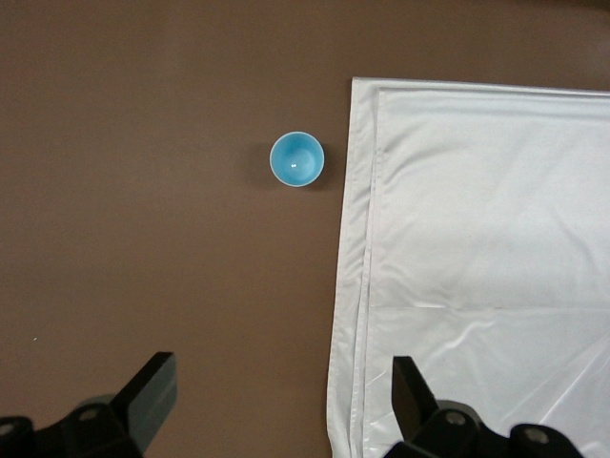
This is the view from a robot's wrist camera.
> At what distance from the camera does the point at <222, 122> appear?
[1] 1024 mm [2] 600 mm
2
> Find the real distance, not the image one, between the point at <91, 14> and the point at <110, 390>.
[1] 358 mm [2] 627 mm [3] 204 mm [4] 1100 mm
2
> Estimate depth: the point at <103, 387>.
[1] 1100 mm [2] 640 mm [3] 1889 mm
2
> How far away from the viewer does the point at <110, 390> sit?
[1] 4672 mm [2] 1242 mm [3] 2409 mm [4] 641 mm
4
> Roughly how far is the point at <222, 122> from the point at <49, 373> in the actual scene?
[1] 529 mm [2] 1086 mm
1
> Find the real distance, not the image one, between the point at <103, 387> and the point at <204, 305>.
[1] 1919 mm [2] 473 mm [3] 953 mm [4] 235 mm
4
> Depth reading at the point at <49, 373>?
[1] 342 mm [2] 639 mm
2
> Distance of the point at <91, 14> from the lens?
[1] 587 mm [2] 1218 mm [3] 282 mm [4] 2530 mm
1
